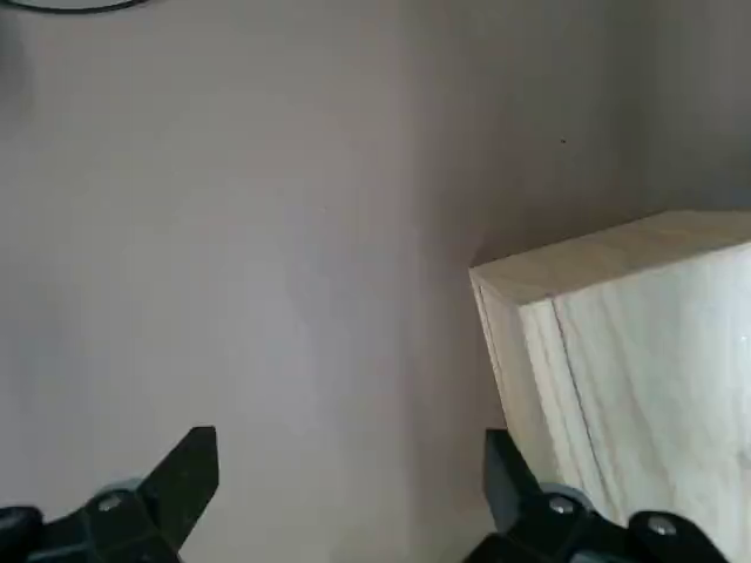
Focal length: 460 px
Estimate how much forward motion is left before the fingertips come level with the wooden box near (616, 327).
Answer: 22.3cm
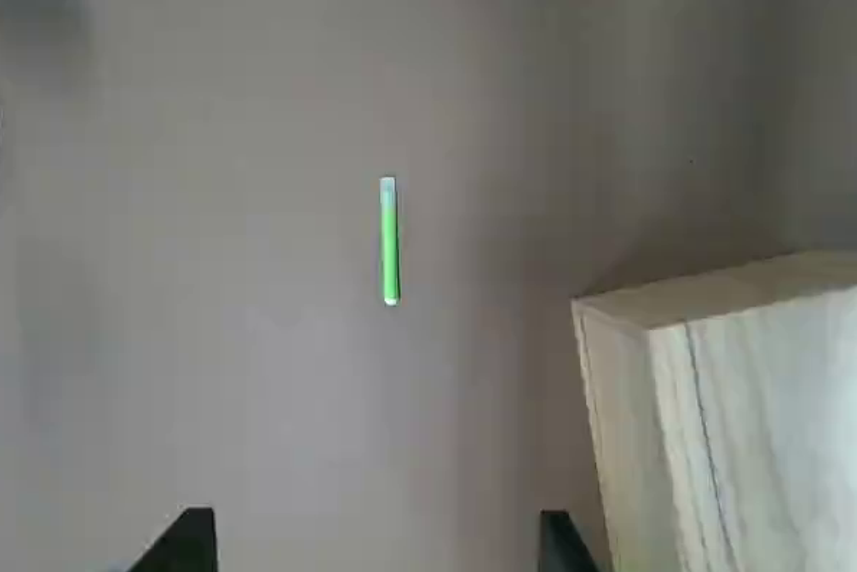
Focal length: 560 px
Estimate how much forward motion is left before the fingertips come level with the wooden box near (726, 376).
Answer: 26.0cm
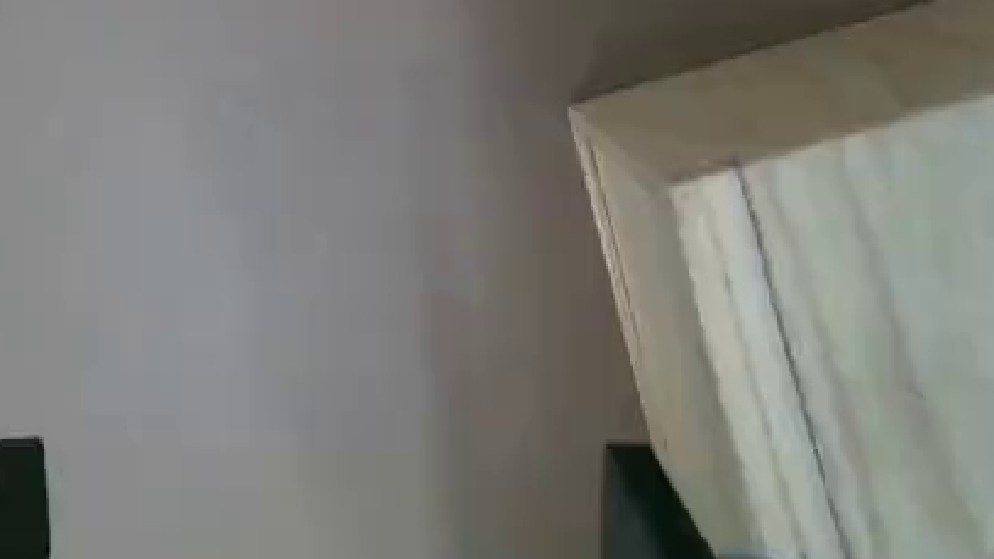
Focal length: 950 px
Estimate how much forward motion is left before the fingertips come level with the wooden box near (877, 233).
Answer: 22.3cm
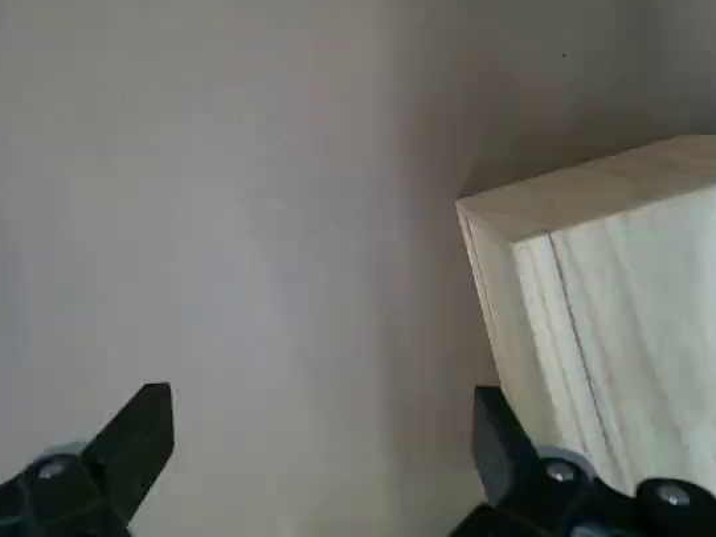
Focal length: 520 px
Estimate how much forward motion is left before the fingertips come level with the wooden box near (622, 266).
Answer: 22.0cm
